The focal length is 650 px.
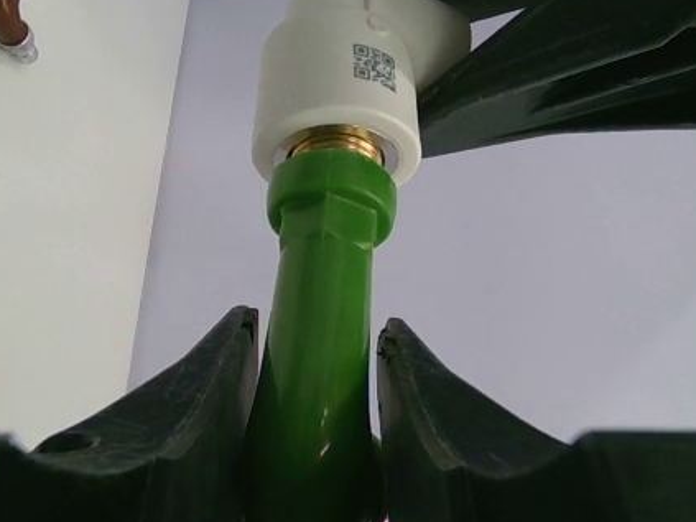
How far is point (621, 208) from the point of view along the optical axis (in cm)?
69.3

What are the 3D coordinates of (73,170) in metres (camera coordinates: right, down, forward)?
(-0.229, -0.075, 0.525)

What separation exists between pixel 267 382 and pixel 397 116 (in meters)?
0.062

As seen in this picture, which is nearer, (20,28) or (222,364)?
(222,364)

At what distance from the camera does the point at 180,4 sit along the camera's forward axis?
0.737m

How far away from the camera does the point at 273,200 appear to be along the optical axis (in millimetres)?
132

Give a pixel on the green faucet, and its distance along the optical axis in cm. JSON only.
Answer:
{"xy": [321, 325], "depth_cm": 11.4}

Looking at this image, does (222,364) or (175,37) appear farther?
(175,37)

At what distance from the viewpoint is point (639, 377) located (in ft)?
2.161

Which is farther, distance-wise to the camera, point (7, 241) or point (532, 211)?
point (532, 211)

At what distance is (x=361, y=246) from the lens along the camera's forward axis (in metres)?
0.128

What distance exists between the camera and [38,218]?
1.576ft

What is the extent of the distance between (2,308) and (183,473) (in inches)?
17.34

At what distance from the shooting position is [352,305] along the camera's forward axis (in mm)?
120

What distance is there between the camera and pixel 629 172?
70.0 cm

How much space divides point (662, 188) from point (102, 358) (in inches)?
23.70

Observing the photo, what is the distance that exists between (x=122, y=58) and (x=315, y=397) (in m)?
0.577

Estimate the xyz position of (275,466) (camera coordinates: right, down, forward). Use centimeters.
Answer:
(-1.1, 3.2, 10.1)
